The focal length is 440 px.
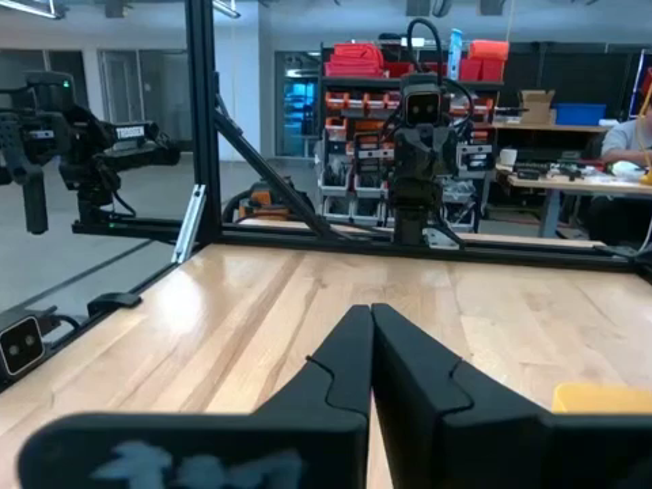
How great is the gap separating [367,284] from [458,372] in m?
0.562

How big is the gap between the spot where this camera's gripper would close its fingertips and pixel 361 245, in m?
0.640

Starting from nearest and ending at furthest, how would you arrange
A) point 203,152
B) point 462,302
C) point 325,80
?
point 462,302 < point 203,152 < point 325,80

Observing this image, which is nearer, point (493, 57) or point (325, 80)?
point (493, 57)

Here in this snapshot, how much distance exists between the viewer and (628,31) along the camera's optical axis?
3.625 meters

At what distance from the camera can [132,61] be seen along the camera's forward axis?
4350 mm

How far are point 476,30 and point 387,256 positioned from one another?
391.2 cm

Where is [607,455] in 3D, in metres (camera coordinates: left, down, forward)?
(-0.023, 0.017, 0.035)

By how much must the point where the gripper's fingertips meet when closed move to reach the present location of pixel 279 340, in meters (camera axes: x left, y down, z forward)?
(0.061, 0.084, 0.366)

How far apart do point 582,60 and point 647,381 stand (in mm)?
3887

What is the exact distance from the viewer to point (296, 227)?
0.820 meters

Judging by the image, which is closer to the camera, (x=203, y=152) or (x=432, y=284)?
(x=432, y=284)

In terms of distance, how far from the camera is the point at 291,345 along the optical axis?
467mm

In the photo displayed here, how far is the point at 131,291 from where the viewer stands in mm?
577

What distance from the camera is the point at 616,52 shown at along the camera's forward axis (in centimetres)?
345.8

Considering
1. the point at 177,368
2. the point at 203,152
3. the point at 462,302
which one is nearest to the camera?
the point at 177,368

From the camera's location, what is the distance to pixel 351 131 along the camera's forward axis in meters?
2.218

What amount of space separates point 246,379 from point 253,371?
0.53 inches

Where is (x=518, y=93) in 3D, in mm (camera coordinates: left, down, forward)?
(-1575, -1242, 3607)

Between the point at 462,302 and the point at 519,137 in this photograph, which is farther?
the point at 519,137

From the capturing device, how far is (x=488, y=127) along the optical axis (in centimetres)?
204.2

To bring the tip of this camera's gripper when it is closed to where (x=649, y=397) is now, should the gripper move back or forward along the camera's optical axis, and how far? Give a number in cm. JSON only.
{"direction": "forward", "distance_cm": 18.7}

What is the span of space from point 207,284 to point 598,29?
4.322 meters

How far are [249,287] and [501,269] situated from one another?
1.292ft

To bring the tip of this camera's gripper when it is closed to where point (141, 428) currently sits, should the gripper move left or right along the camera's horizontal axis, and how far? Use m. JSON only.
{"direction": "left", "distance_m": 0.025}

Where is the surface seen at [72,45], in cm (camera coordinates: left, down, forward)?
(251.6, -197.6, 432.8)

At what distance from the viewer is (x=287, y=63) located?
4435 millimetres
